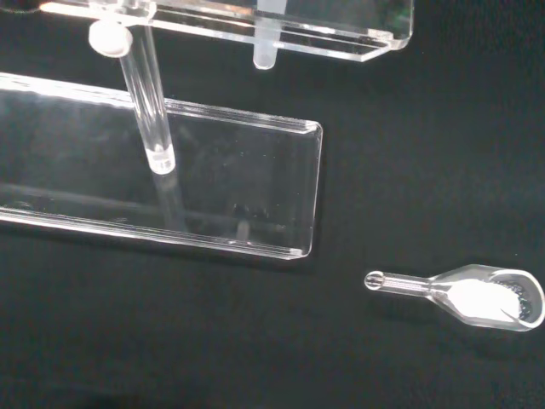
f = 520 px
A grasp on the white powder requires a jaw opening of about 2.1 cm.
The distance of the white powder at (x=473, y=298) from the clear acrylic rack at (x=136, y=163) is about 22.4 cm.
